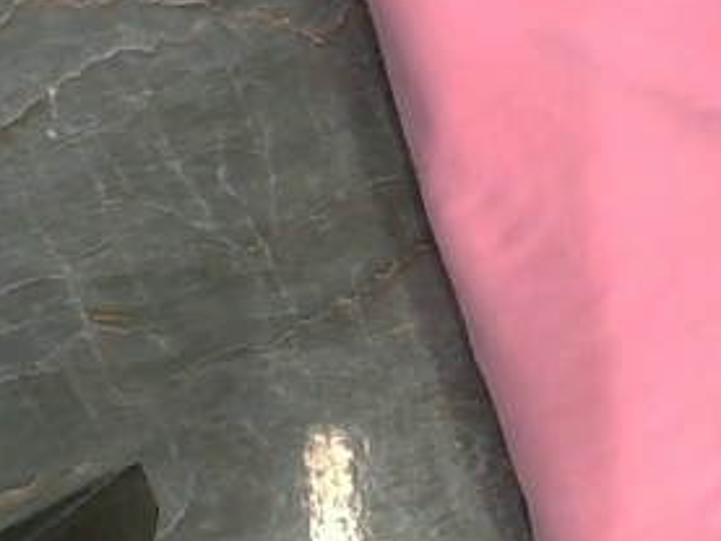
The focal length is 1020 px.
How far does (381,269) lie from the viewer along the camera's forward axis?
265 mm

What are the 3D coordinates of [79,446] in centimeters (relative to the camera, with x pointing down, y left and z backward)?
(4.1, 6.4, -23.7)

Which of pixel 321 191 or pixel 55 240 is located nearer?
pixel 55 240

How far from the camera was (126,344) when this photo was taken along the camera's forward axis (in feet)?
0.798

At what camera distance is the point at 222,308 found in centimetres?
25.1

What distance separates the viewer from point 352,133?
266mm

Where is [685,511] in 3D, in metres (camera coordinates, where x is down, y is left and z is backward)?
(0.060, -0.082, -0.246)

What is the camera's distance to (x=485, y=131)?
24.3 cm

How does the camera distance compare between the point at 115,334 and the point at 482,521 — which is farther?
the point at 482,521

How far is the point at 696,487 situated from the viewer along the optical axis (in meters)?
0.247

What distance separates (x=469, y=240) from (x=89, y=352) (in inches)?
3.65

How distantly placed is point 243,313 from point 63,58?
0.235ft

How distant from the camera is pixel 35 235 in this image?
0.240 m

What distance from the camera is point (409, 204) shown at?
0.269 metres

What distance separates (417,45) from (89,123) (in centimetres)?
7.8

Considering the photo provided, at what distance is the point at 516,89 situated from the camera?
24.3cm

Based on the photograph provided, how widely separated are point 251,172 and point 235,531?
3.46 inches

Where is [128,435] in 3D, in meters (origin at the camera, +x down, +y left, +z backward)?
(0.039, 0.054, -0.241)

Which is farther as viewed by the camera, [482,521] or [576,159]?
[482,521]

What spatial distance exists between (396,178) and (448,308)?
1.44 inches

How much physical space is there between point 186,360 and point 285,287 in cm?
3.0
